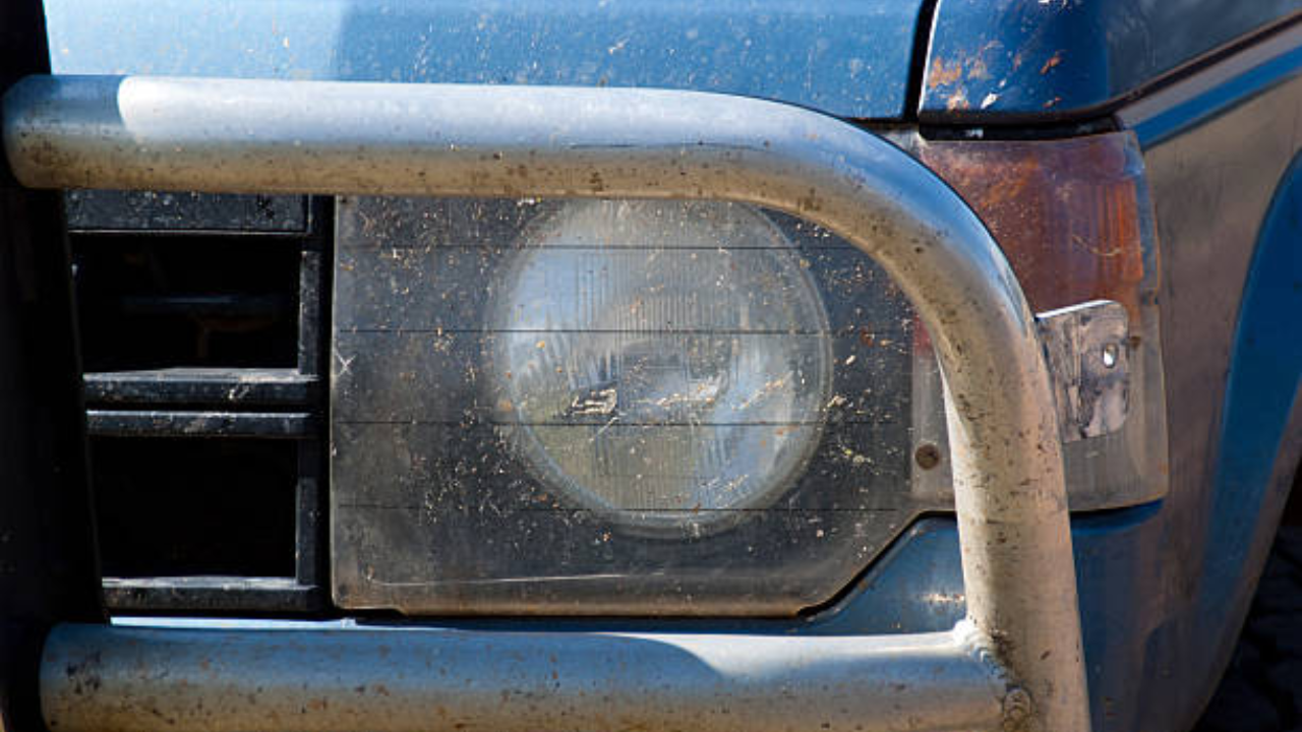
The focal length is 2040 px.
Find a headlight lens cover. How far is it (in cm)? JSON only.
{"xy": [612, 407], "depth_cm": 104.5}
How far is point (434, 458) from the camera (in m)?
1.063
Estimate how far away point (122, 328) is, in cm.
108.7
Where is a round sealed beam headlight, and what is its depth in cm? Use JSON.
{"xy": [660, 360], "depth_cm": 104.1}
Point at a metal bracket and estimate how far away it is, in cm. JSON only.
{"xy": [1087, 366], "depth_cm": 99.6}
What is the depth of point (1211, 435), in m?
1.116
